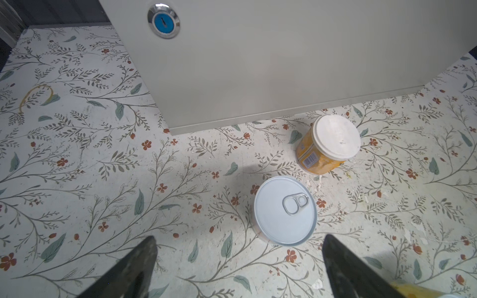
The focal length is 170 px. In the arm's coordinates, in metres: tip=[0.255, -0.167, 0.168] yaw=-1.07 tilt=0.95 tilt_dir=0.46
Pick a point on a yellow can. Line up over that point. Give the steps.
Yellow can: pixel (328, 147)
Going straight down, the gripper lands at: (230, 244)
Error right in the image ≈ 0.125 m
Error up in the image ≈ 0.105 m
Image right, in the arm's axes = (cos(yaw), sin(yaw)) = (cos(-1.07), sin(-1.07)) = (0.480, -0.877)
Image up, in the arm's axes = (-sin(yaw), cos(yaw)) = (0.877, 0.480)
Move = error right × image right + error up × image up = 0.125 × (0.480, -0.877) + 0.105 × (0.877, 0.480) = (0.152, -0.059) m
New position = tip + move = (0.255, -0.167) + (0.152, -0.059) = (0.407, -0.226) m
Length of the move = √(0.152² + (-0.059)²) = 0.163 m
Lined up already (within 0.02 m)? 0.163 ≥ 0.02, so no
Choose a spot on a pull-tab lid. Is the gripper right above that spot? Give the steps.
Pull-tab lid: pixel (285, 210)
Going straight down, the gripper lands at: (230, 244)
Error right in the image ≈ 0.063 m
Error up in the image ≈ 0.033 m
Image right, in the arm's axes = (cos(yaw), sin(yaw)) = (cos(-1.07), sin(-1.07)) = (0.480, -0.877)
Image up, in the arm's axes = (-sin(yaw), cos(yaw)) = (0.877, 0.480)
Move = error right × image right + error up × image up = 0.063 × (0.480, -0.877) + 0.033 × (0.877, 0.480) = (0.059, -0.039) m
New position = tip + move = (0.255, -0.167) + (0.059, -0.039) = (0.314, -0.206) m
Length of the move = √(0.059² + (-0.039)²) = 0.071 m
Lined up (within 0.02 m)? 0.071 ≥ 0.02, so no
